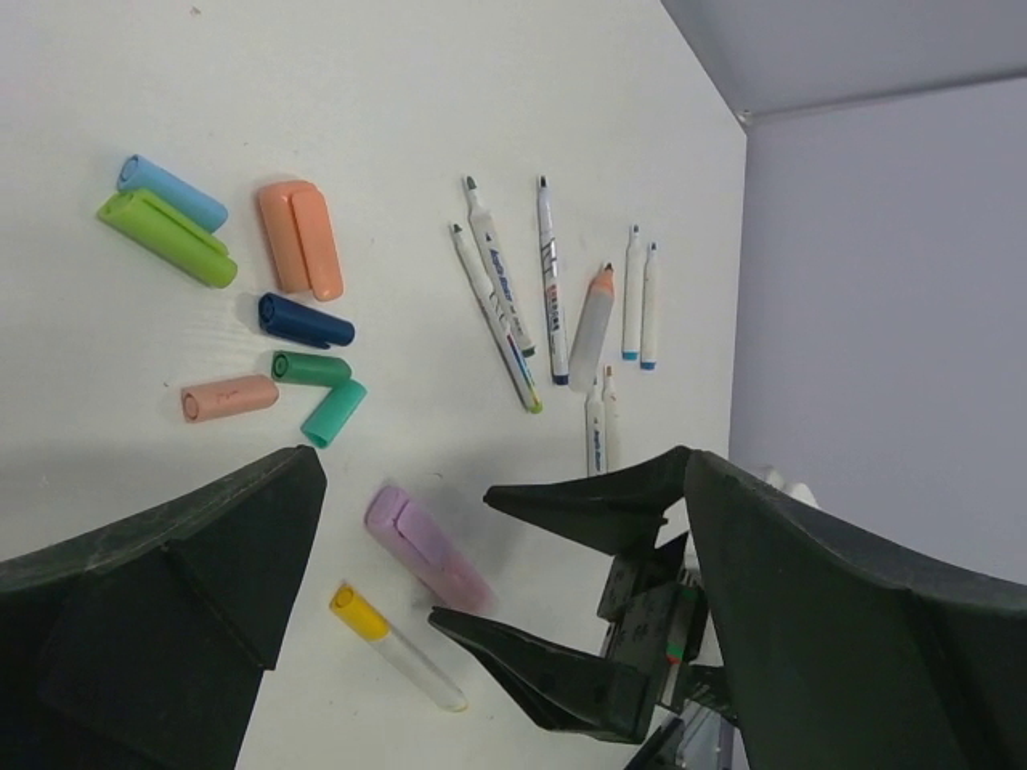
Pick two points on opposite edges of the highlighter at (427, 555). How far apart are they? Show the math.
Physical size ~ 2.5 cm
Opposite edges: (410, 572), (449, 536)
Size in the image = sqrt((449 - 410)**2 + (572 - 536)**2) = 53 px
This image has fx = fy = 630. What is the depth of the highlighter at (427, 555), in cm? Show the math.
Distance = focal length * physical size / size in the image = 630 * 2.5 / 53 = 29.7 cm
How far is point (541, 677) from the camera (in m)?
0.256
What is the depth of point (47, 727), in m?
0.069
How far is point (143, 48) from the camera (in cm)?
19.5
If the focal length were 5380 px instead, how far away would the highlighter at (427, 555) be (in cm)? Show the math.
Distance = focal length * physical size / size in the image = 5380 * 2.5 / 53 = 253.8 cm
